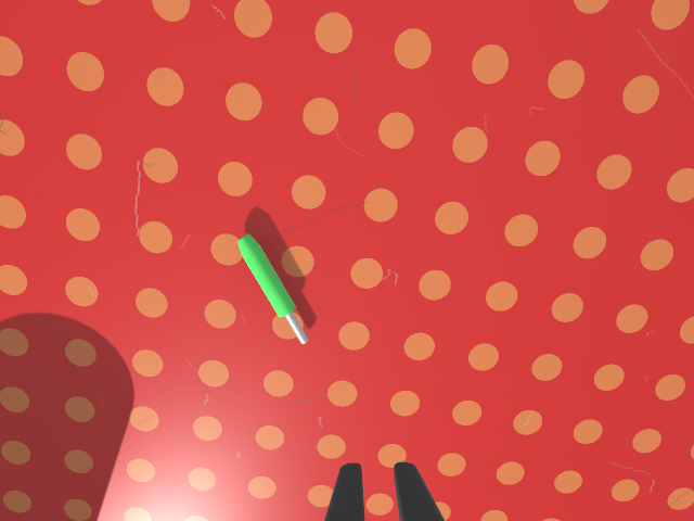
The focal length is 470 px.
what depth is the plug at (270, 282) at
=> 213 millimetres
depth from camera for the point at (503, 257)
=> 220 millimetres
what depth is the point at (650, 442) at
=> 251 millimetres
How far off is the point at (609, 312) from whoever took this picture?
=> 228 millimetres
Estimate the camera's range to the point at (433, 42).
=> 193 millimetres
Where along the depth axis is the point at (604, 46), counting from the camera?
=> 193 millimetres
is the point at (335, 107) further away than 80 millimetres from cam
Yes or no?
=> yes
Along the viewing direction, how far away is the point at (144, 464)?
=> 253 millimetres
